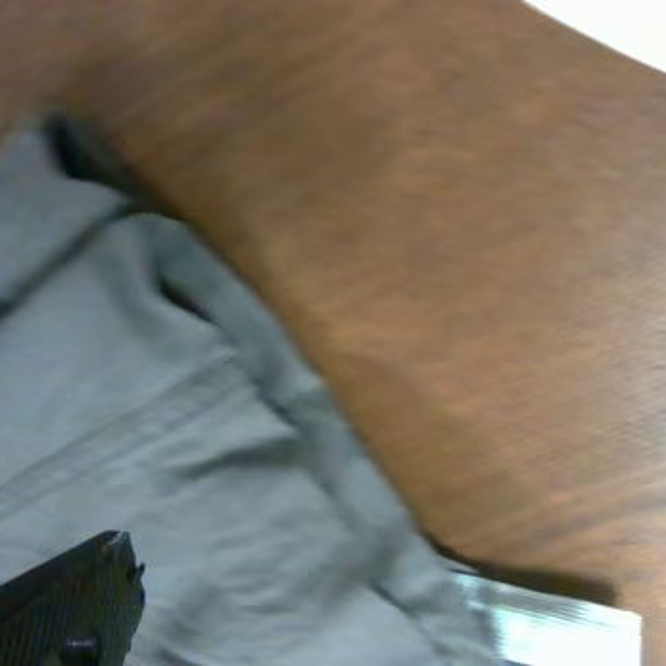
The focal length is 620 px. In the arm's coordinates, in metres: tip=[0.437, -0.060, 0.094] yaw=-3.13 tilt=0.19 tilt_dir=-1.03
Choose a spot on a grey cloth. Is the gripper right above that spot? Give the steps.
Grey cloth: pixel (74, 394)
Where the gripper would land: (457, 360)
Offset right in the image ≈ -0.133 m
Offset up in the image ≈ -0.016 m
Image right, in the arm's axes = (cos(yaw), sin(yaw)) = (cos(-3.13), sin(-3.13)) = (-1.000, -0.012)
Image up, in the arm's axes = (-sin(yaw), cos(yaw)) = (0.012, -1.000)
Move = offset right × image right + offset up × image up = -0.133 × (-1.000, -0.012) + (-0.016) × (0.012, -1.000) = (0.133, 0.018) m
Goal = tip + move = (0.437, -0.060) + (0.133, 0.018) = (0.570, -0.042) m
Distance to move = √(0.133² + 0.018²) = 0.134 m
Lined up (within 0.02 m)? 0.134 ≥ 0.02, so no
